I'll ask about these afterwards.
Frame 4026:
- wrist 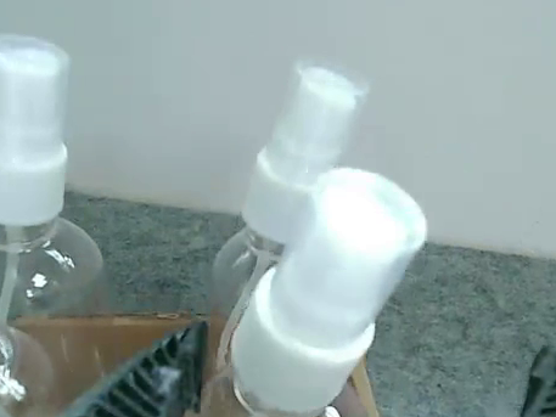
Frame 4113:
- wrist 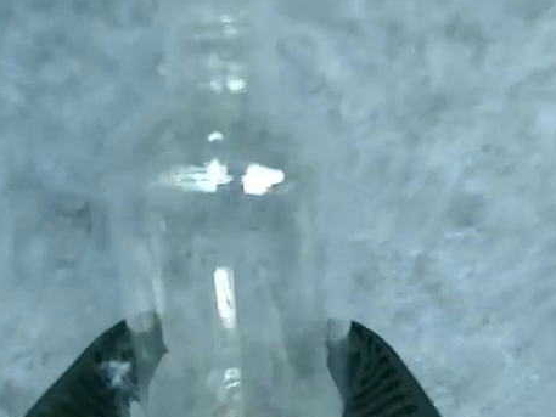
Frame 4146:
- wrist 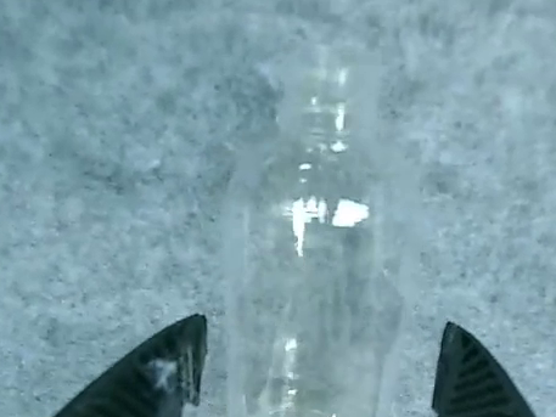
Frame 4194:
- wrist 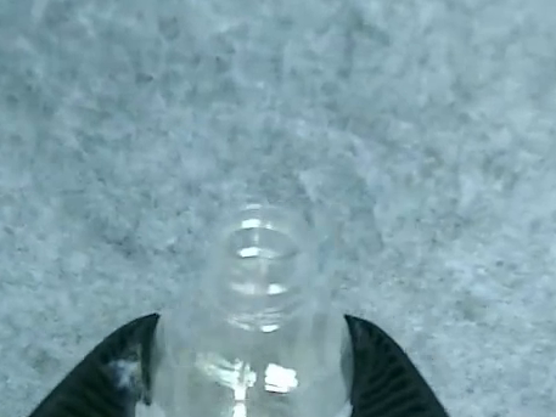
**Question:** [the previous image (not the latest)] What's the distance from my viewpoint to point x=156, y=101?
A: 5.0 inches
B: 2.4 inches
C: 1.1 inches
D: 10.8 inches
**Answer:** A

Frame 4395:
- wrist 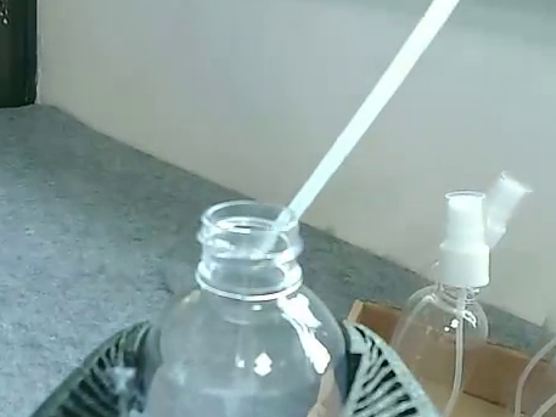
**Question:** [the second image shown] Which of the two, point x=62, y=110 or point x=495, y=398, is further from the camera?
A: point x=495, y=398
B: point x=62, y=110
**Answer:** A

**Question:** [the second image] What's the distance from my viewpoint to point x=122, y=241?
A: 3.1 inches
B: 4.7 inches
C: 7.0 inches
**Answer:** B

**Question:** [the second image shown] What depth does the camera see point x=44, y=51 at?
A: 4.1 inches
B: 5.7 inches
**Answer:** A

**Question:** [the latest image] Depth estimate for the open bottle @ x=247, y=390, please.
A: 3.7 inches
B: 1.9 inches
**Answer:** A

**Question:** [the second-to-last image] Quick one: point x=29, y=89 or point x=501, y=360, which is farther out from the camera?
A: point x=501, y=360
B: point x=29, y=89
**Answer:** A

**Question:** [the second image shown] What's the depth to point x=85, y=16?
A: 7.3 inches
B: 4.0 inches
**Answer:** B

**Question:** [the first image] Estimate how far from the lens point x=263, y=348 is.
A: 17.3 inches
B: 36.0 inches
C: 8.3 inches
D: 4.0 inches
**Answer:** D

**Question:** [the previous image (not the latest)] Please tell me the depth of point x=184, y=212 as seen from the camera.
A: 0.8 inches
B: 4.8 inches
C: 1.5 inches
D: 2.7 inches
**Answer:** B

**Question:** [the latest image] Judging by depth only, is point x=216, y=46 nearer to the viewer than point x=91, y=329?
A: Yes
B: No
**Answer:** B

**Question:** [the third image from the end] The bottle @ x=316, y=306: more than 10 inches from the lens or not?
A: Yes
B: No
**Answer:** B

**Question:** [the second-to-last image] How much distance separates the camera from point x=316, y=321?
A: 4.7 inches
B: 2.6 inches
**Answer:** A

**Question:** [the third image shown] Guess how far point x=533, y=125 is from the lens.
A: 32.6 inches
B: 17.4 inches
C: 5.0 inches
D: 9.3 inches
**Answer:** C

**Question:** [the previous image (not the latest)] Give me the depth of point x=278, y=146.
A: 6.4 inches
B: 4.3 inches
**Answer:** B

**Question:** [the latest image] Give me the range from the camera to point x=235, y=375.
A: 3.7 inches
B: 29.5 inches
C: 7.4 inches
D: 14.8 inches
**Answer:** A

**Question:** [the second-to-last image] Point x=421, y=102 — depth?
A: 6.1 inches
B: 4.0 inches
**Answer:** B

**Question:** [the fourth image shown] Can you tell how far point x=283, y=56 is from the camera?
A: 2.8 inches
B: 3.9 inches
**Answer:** B

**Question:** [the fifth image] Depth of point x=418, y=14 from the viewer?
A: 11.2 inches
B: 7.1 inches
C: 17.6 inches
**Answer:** C

